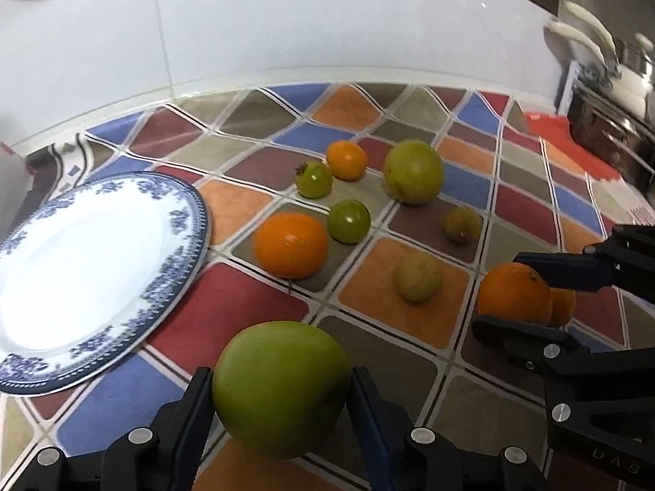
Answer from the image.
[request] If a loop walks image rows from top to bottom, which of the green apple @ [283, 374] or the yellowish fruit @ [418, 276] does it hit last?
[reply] the green apple
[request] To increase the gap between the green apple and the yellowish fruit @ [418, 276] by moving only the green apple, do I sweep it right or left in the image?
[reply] left
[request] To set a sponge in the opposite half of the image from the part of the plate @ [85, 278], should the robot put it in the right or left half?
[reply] right
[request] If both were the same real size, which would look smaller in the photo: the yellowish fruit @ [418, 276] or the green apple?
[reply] the yellowish fruit
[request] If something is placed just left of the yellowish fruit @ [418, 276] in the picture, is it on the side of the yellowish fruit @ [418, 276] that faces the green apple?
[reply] yes
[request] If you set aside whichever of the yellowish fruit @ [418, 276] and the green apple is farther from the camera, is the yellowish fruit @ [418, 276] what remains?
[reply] no
